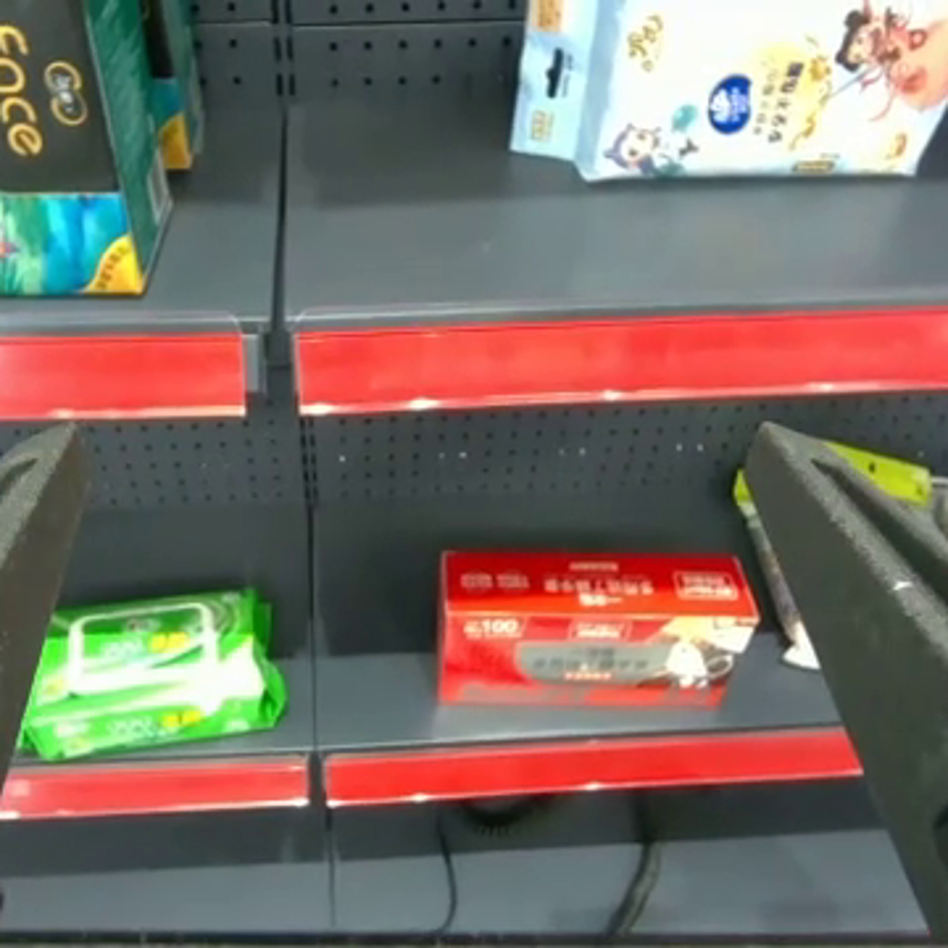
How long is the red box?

Roughly 240 mm.

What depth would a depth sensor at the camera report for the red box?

The camera is 659 mm from the red box.

